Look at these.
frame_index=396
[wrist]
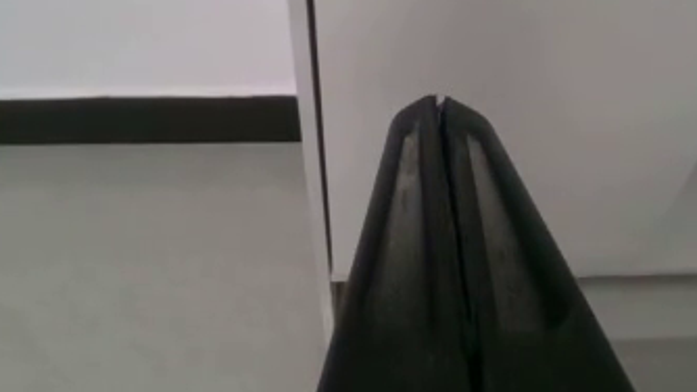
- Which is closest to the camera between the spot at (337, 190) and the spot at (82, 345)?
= spot at (337, 190)
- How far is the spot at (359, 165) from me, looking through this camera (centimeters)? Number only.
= 34.5
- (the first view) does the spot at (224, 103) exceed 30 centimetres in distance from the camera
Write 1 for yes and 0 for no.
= 1
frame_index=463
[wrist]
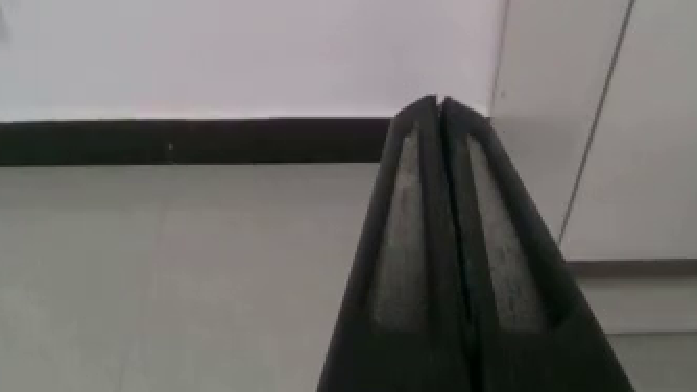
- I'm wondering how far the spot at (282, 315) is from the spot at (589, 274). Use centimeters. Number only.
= 28.2
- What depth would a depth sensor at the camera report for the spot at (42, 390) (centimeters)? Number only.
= 57.6
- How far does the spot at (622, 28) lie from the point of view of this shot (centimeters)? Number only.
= 35.3
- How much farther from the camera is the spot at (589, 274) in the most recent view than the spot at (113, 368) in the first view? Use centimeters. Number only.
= 8.2
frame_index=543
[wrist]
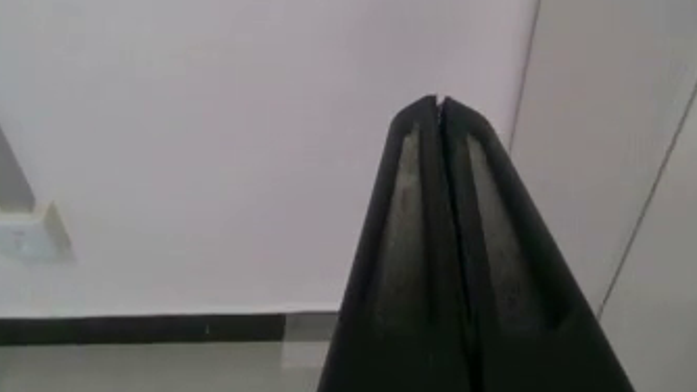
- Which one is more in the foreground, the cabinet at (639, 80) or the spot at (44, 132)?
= cabinet at (639, 80)
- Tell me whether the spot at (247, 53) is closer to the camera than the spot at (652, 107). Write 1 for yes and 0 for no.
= 0
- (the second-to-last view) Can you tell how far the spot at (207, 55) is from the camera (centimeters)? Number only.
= 62.2
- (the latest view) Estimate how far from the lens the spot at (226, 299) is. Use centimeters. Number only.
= 79.9
